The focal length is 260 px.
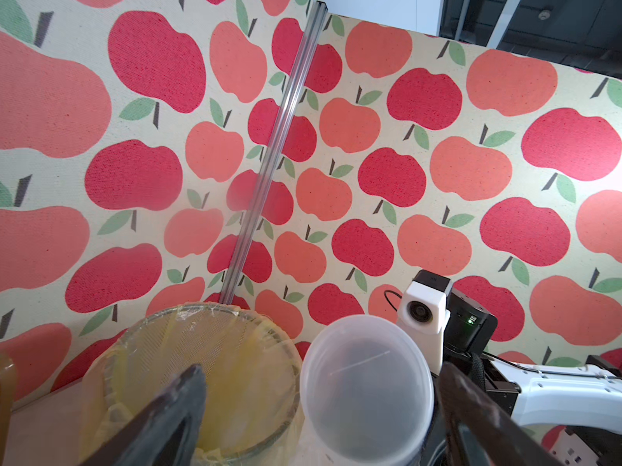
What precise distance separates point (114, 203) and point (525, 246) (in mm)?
897

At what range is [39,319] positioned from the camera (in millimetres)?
465

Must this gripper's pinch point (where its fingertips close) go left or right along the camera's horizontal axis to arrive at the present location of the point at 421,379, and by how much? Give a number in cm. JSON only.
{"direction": "right", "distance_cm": 4.6}

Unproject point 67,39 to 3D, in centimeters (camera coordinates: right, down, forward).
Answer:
(-32.9, -24.6, 36.4)

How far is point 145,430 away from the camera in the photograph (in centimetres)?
6.8

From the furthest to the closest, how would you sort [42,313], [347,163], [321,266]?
[321,266] → [347,163] → [42,313]

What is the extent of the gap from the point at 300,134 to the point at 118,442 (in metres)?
0.826

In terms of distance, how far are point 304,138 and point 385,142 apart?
0.249 meters

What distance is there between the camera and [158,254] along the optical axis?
24.98 inches

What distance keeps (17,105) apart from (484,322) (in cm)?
60.4

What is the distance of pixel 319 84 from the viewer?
78.4cm

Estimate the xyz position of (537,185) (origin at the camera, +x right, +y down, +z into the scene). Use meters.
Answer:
(0.536, -0.107, 0.590)

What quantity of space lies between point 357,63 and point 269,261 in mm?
627

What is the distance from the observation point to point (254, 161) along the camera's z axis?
81.6cm

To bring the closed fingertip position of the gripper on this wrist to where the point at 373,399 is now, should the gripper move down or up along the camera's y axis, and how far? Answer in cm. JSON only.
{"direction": "down", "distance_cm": 2.2}

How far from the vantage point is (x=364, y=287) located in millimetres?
767

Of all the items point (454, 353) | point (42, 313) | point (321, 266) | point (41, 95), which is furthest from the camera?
point (321, 266)

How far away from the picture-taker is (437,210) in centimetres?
67.6

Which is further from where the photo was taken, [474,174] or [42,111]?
[474,174]

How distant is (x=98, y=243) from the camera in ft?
1.652

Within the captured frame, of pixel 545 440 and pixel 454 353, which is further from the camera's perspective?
pixel 545 440

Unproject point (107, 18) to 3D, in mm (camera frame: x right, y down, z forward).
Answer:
(-299, -297, 392)

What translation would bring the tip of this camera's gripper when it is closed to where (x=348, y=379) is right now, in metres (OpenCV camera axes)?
(0.013, 0.016, 0.027)

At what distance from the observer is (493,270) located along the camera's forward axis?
0.638 meters

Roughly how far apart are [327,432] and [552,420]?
350 millimetres

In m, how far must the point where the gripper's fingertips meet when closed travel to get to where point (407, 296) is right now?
0.134

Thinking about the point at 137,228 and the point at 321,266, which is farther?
the point at 321,266
